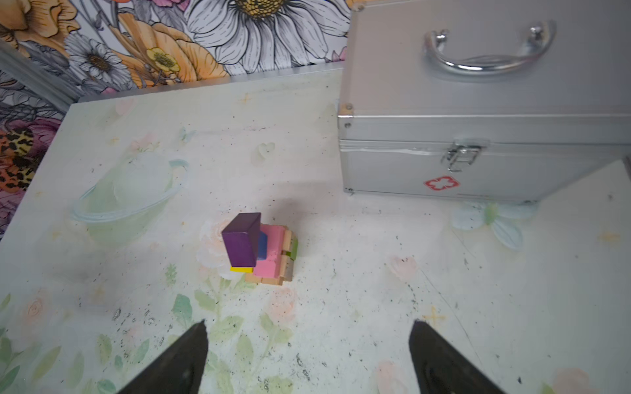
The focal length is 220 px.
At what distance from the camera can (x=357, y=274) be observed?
31.1 centimetres

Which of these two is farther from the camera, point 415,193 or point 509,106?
point 415,193

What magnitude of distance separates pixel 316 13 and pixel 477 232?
1.410 feet

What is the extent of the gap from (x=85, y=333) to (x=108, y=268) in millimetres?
99

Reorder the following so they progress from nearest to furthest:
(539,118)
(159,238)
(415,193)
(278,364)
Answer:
(539,118) → (278,364) → (415,193) → (159,238)

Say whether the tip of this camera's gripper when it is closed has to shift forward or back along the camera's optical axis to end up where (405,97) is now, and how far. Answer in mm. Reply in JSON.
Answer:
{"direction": "forward", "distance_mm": 106}

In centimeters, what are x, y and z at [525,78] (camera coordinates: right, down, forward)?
(17.9, -10.1, 18.3)

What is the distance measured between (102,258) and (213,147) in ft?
0.909

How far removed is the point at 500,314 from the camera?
0.265 meters

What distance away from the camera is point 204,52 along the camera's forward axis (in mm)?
481

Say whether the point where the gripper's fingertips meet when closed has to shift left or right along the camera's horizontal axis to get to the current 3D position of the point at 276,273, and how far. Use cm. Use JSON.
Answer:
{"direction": "left", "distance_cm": 3.9}

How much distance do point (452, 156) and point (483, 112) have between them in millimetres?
47

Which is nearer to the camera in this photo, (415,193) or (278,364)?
(278,364)

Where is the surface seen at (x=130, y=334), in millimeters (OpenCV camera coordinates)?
(-283, 185, 348)

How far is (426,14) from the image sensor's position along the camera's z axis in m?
0.227

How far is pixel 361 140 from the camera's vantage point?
0.756 ft

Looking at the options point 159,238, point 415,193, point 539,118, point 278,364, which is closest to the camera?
point 539,118

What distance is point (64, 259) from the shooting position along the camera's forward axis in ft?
1.392

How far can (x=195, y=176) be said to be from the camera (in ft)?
1.401

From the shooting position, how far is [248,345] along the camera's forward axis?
1.013ft

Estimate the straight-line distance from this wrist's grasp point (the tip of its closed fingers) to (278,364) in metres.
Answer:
0.249

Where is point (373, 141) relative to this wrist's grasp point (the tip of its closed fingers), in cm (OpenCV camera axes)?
(6.7, -11.5, 13.4)

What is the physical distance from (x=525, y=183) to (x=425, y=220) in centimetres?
11.2

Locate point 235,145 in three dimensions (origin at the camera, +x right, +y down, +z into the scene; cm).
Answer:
(-14.6, -11.5, 43.3)

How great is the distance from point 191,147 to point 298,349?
40.3 cm

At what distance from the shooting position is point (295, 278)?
12.84 inches
